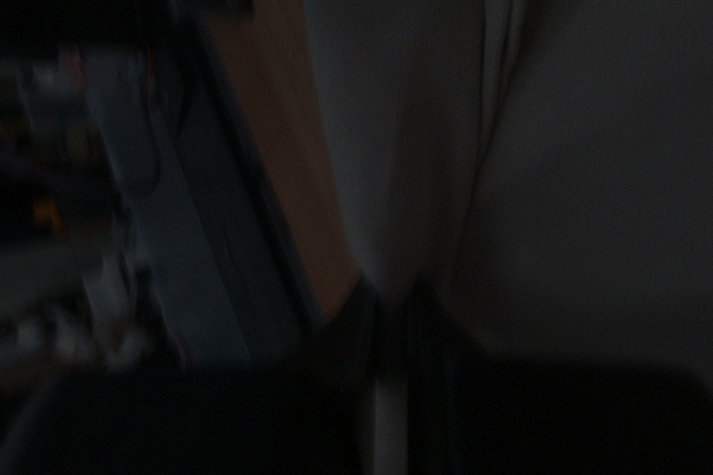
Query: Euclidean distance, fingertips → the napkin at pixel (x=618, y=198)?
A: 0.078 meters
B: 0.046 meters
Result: A
